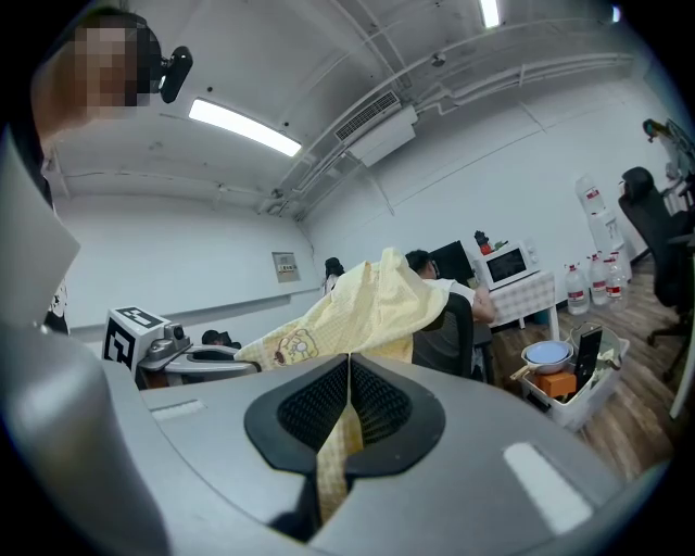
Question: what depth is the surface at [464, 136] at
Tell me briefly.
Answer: Depth: 1.6 m.

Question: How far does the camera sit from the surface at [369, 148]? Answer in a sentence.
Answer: The depth is 1.9 m.

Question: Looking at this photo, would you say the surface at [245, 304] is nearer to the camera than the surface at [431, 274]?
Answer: no

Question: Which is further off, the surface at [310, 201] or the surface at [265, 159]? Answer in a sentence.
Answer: The more distant is the surface at [310, 201].

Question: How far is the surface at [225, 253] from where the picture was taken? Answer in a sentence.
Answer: It's about 2.0 m away.

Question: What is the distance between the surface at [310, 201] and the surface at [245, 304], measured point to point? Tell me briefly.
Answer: Looks like 2.3 m.

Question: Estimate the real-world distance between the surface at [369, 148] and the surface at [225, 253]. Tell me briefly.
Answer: Around 2.5 m.

